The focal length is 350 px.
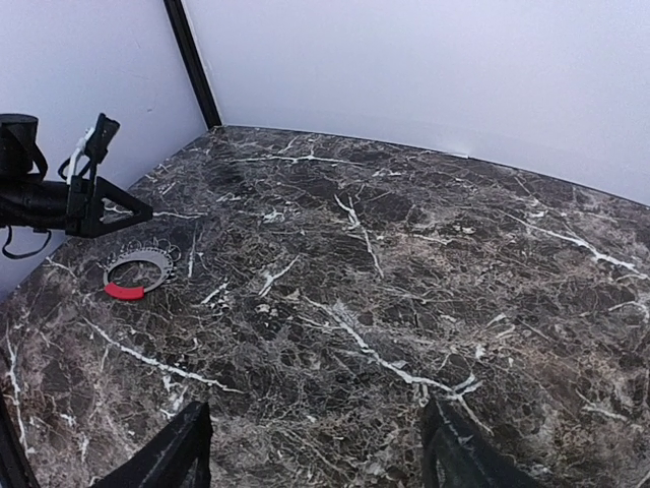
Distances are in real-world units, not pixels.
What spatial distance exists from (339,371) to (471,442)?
241mm

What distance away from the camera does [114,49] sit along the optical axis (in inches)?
23.02

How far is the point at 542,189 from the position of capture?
421 millimetres

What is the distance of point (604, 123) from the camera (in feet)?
1.163

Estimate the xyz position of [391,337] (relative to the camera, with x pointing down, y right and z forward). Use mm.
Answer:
(86, 71, 313)

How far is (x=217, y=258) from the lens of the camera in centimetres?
44.1

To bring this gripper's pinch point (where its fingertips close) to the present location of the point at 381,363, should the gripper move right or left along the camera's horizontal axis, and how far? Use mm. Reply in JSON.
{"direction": "right", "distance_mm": 59}

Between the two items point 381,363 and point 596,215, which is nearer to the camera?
point 381,363

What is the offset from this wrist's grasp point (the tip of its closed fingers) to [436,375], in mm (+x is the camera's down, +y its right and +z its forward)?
(61, 104, 181)

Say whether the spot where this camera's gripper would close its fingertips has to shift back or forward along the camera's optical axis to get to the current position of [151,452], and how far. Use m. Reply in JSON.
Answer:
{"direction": "back", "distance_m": 0.031}

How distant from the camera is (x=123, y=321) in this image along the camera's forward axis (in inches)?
15.25

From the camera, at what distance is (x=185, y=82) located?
76.6cm

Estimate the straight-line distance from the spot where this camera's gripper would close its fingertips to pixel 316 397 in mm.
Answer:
205

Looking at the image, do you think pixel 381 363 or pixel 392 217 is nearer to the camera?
pixel 381 363

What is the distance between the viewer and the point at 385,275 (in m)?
0.370

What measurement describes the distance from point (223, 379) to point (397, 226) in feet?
0.876

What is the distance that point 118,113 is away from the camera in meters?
0.647

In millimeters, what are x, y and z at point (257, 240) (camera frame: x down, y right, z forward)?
(-6, -76, 454)

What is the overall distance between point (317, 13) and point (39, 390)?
27.98 inches

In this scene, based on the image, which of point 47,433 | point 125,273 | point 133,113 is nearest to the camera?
point 47,433

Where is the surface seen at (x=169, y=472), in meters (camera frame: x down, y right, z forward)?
(0.048, -0.031, 0.058)

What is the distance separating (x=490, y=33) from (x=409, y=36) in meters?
0.126

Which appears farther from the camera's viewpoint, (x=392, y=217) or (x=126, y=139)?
(x=126, y=139)

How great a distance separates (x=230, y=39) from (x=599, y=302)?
0.793 m

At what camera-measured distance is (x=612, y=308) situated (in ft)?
0.876

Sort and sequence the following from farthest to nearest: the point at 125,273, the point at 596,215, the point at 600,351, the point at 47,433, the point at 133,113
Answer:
the point at 133,113 → the point at 125,273 → the point at 596,215 → the point at 47,433 → the point at 600,351

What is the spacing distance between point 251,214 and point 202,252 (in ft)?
0.305
